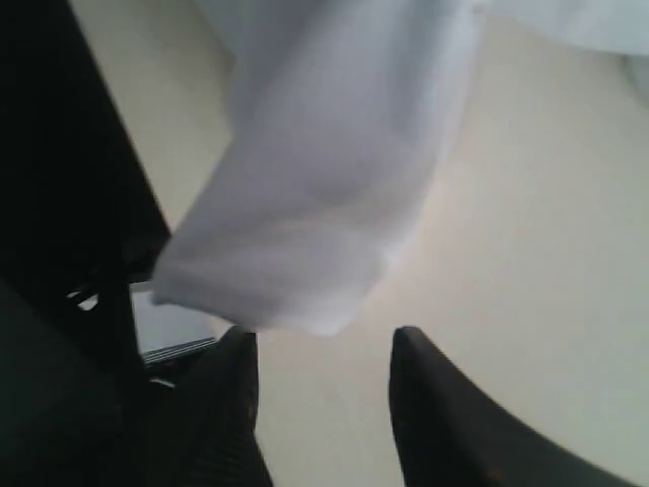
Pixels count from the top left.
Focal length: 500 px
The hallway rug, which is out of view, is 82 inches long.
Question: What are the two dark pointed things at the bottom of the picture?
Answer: Gripper fingers

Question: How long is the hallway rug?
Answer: The hallway rug is 82 inches long.

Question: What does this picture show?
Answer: A blurry close view of a white, cloth-like item above a pale surface, with dark gripper fingers at the bottom and a black object on the left.

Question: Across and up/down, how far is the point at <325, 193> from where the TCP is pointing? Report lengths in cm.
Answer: 0.2 to the right; 2.0 up

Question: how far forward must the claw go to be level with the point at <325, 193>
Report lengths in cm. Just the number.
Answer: 6.8

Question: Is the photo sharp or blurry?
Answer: Blurry

